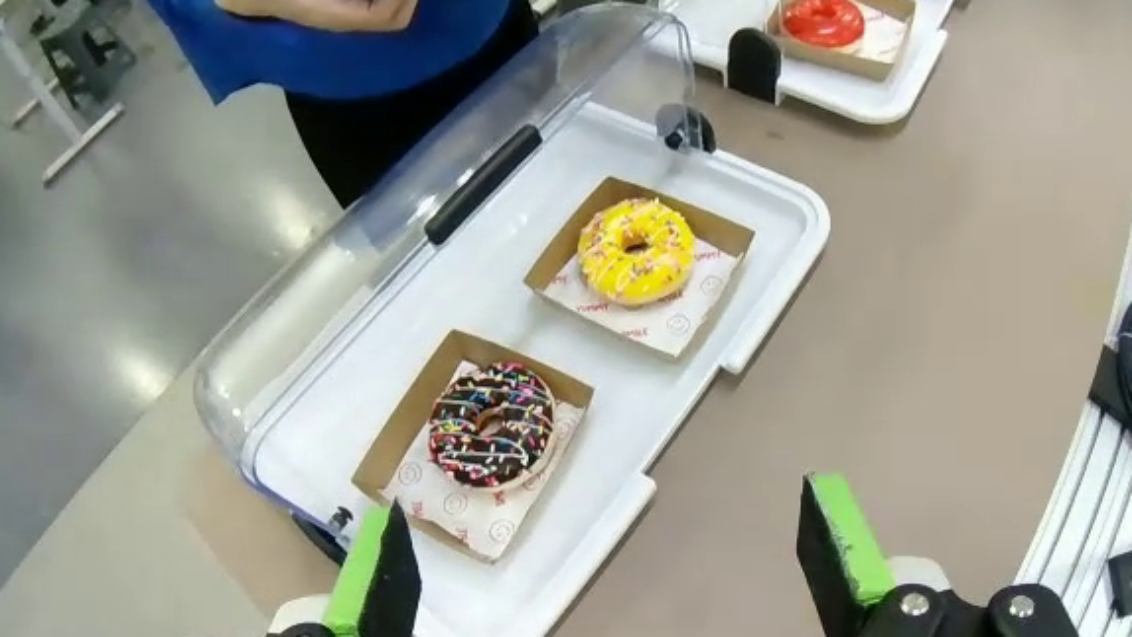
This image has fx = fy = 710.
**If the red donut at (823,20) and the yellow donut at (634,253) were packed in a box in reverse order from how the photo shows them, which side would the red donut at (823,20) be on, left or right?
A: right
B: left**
B

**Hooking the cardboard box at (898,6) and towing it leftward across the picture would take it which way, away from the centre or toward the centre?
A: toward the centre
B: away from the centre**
A

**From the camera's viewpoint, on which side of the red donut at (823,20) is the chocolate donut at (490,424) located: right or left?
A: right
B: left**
B

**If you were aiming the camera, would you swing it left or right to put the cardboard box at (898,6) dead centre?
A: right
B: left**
A

